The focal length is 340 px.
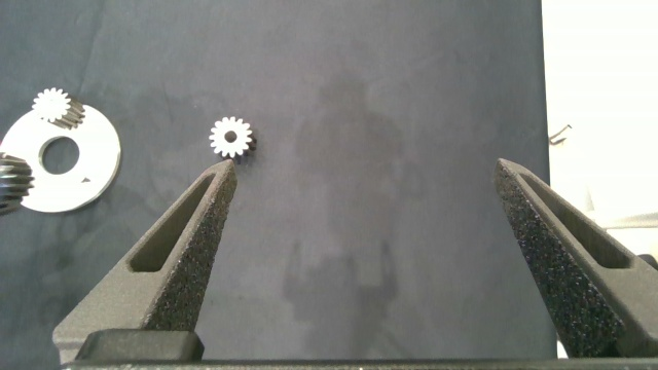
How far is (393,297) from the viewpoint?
396mm

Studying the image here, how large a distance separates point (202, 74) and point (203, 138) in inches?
3.45

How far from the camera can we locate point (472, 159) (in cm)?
42.8

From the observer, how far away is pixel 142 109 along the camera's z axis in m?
0.427

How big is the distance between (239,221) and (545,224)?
1.179 feet

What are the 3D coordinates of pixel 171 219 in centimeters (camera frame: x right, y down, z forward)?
(-4.5, 0.9, 9.3)

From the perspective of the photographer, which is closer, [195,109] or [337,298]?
[337,298]

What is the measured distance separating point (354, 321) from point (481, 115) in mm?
308

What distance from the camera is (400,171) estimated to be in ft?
1.387

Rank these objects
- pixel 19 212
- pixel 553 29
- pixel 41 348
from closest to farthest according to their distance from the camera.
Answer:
pixel 41 348
pixel 19 212
pixel 553 29

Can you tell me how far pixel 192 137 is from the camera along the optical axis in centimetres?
42.2

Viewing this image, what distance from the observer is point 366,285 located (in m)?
0.397

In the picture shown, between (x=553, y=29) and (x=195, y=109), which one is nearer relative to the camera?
(x=195, y=109)

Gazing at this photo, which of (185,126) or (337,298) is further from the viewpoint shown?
(185,126)

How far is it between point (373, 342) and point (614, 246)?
0.347 metres

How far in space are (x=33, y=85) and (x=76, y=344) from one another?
0.523m

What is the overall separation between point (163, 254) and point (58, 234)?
42.3 centimetres

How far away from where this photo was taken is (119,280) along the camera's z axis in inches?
2.93

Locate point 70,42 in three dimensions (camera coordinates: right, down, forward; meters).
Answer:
(-0.350, -0.190, 0.440)

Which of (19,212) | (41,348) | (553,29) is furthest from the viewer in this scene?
(553,29)

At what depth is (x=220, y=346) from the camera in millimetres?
380

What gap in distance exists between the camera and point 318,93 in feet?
1.435

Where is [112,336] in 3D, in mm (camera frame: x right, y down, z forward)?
(-42, 29, 63)
